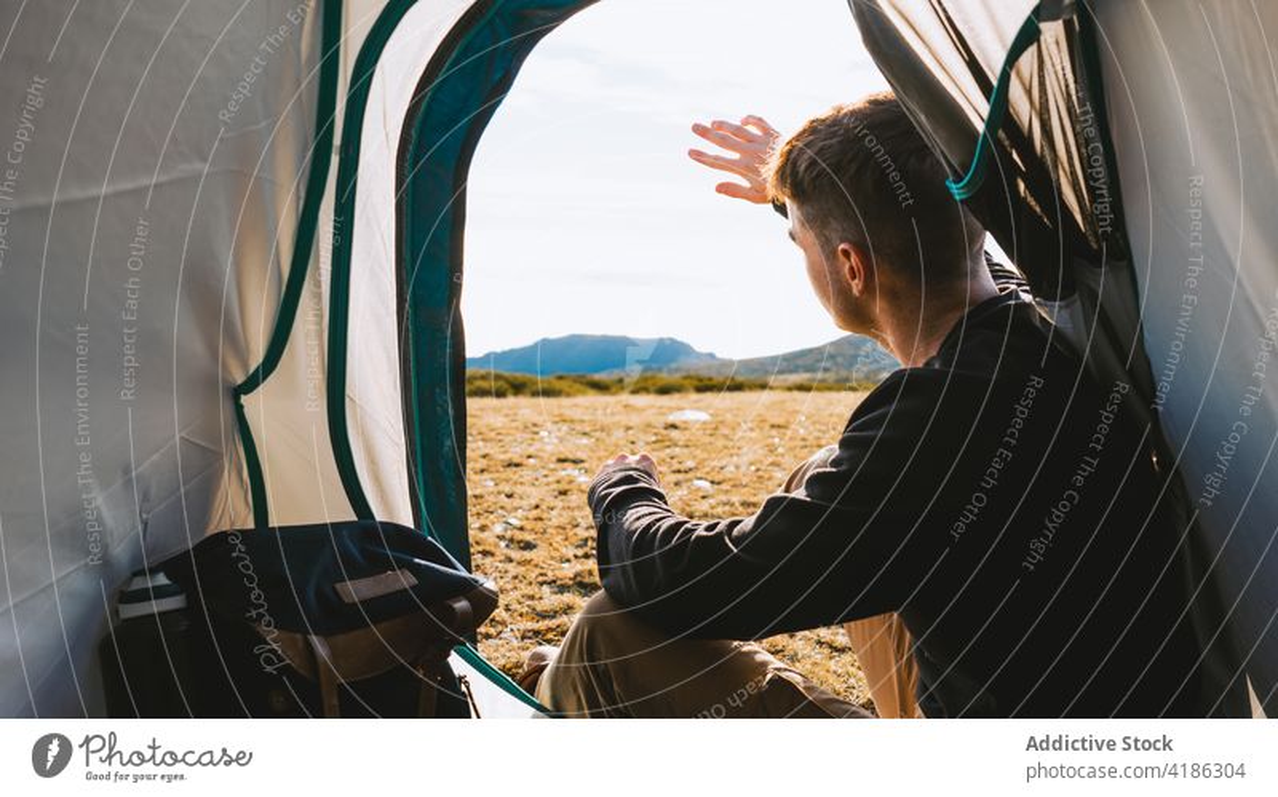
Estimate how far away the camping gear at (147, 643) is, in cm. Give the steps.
Endpoints: (149, 570), (149, 718)
Actual size ≈ 19.1 cm
Size in the image = 718 − 570 = 148 px
Focal length ≈ 1000 px
Distance = focal length × actual size ÷ size in the image = 1000 × 19.1 ÷ 148 = 129.1 cm
